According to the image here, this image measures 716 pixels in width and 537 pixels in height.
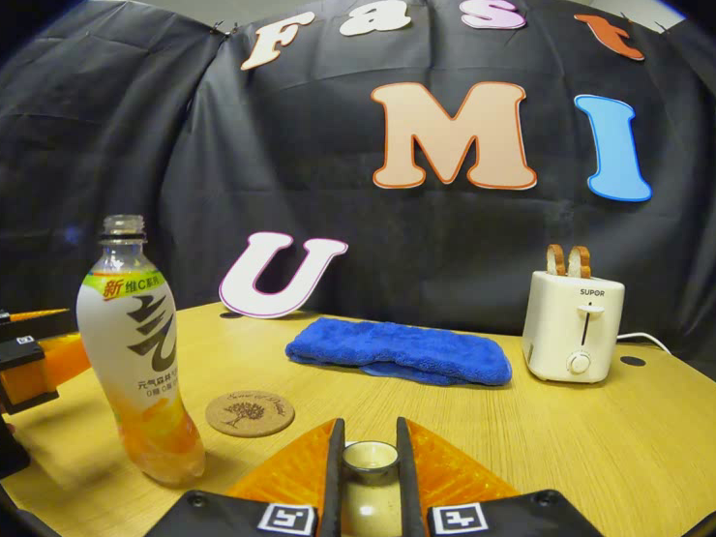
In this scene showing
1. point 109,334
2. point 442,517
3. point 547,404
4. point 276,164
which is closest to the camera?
point 442,517

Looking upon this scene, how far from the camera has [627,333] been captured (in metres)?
0.50

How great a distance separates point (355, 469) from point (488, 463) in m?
0.18

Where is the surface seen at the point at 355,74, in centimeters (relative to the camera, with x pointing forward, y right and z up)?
(75.2, -1.7, 64.9)

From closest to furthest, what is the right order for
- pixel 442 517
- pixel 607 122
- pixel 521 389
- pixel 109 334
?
pixel 442 517, pixel 109 334, pixel 521 389, pixel 607 122

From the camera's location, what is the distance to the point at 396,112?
71.1 cm

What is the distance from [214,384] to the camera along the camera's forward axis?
1.141 feet

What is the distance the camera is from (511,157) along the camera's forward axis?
1.989ft

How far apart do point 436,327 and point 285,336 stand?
13.92 inches

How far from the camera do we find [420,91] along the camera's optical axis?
680 mm

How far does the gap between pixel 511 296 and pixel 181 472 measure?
680 mm

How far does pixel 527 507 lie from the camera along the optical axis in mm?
52

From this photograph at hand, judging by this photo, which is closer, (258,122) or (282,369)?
(282,369)

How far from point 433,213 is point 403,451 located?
0.65 m

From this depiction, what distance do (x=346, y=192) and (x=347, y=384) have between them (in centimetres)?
56.0

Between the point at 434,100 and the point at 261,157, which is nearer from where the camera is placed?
the point at 434,100

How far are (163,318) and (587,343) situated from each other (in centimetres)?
46.9

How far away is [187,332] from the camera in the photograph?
0.57m

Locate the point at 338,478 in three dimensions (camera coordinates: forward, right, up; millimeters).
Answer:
(89, -9, -86)

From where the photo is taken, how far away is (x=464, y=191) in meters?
0.66

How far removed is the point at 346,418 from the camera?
0.970ft

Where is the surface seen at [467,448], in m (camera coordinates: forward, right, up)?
(0.233, 0.102, -0.191)

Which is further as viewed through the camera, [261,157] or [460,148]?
[261,157]
